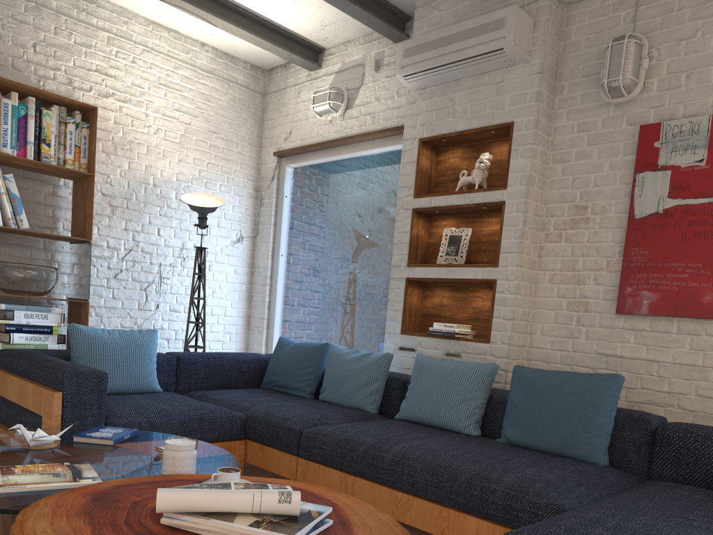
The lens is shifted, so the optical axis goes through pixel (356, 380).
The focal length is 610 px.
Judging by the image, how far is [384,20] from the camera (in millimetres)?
3958

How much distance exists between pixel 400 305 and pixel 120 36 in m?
2.83

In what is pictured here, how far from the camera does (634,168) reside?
3090 millimetres

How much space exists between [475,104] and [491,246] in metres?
0.83

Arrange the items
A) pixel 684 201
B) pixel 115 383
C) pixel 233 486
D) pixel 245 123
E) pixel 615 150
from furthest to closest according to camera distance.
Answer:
1. pixel 245 123
2. pixel 115 383
3. pixel 615 150
4. pixel 684 201
5. pixel 233 486

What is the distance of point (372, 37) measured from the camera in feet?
14.4

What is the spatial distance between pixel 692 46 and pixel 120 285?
3904 mm

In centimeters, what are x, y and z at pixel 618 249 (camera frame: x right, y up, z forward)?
(137, 69, 318)

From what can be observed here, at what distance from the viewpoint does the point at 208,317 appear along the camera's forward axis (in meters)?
5.18

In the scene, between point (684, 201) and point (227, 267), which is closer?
point (684, 201)

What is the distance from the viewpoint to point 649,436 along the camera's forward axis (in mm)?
2670

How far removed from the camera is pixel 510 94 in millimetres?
3419

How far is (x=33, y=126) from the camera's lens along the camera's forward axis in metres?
3.74

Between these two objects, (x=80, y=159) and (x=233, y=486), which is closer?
(x=233, y=486)

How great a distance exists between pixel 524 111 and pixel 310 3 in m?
1.77

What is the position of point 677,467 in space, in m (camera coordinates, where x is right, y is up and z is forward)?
(1.36, -0.37, 2.57)

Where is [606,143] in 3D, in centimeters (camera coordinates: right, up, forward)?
(133, 126, 322)

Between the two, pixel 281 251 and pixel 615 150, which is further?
pixel 281 251

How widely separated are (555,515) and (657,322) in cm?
145

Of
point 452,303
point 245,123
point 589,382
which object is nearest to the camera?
point 589,382

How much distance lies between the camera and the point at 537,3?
330cm

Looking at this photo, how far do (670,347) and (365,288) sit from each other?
2238 mm

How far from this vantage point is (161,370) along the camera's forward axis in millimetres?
3826
